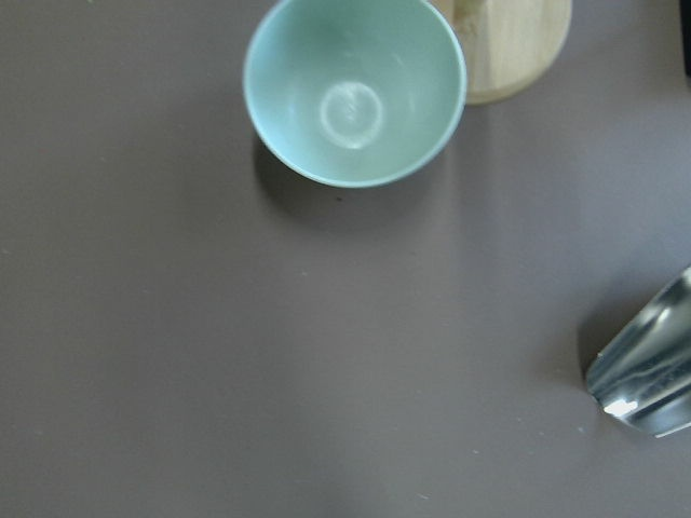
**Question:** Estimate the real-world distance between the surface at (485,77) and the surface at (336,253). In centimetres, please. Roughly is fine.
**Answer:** 17 centimetres

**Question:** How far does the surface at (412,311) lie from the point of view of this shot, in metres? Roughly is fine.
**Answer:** 0.35 metres

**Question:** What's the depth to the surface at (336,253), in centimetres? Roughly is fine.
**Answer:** 35 centimetres

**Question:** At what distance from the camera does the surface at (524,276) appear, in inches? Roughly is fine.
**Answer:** 14 inches

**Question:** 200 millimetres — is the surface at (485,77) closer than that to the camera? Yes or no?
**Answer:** no

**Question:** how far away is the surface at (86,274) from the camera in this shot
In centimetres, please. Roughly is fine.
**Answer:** 35 centimetres

